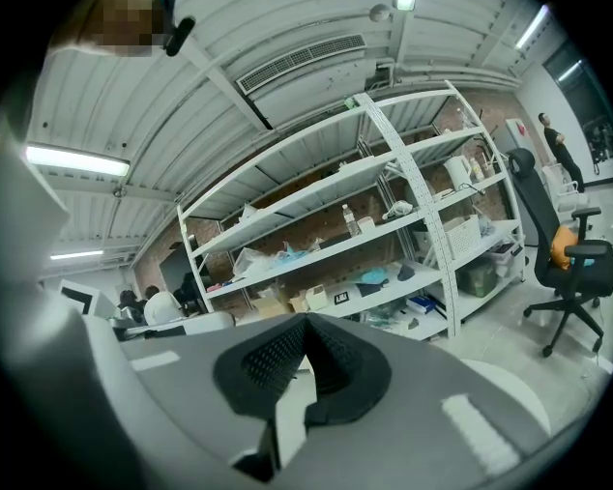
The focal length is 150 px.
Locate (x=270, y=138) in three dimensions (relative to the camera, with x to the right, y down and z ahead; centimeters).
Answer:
(-45.8, -133.7, 156.6)

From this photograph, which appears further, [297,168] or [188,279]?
[188,279]

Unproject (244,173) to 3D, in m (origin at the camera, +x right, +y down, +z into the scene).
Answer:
(-0.499, -0.571, 1.046)

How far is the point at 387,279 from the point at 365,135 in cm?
134.0

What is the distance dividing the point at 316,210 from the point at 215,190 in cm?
97.0

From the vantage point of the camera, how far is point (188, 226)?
211.1cm

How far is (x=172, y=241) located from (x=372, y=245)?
3.315m

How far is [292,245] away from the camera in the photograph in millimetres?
1632

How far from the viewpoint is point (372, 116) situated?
2.460 ft

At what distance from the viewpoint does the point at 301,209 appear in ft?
4.295

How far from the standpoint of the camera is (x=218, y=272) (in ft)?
6.387

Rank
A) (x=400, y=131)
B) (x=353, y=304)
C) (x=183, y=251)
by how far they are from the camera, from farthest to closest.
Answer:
1. (x=183, y=251)
2. (x=400, y=131)
3. (x=353, y=304)

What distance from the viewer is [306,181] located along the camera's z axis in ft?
4.991

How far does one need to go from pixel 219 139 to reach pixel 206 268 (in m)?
1.658

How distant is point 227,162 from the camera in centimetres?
165.5

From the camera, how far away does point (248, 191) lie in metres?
1.413

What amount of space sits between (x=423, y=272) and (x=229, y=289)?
147.1 cm

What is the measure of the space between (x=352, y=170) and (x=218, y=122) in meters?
1.691

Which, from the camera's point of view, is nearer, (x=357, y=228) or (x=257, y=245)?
(x=357, y=228)

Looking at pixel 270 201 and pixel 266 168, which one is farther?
pixel 270 201

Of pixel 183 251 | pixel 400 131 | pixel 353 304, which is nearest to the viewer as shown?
pixel 353 304

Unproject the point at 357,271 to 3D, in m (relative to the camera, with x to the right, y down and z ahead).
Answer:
(0.533, 0.276, 1.480)

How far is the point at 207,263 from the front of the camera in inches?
78.32
